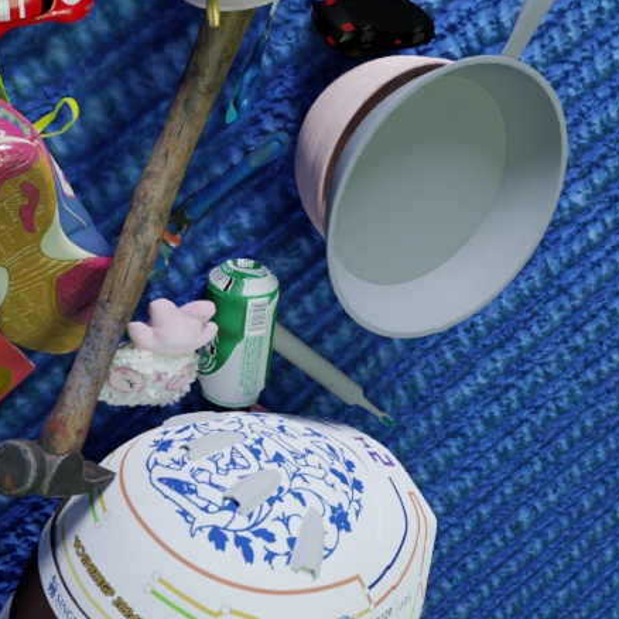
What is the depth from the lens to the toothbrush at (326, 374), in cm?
102.1
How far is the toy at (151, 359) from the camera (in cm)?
89.6
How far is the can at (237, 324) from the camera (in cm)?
93.0
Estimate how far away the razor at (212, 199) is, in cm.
89.1
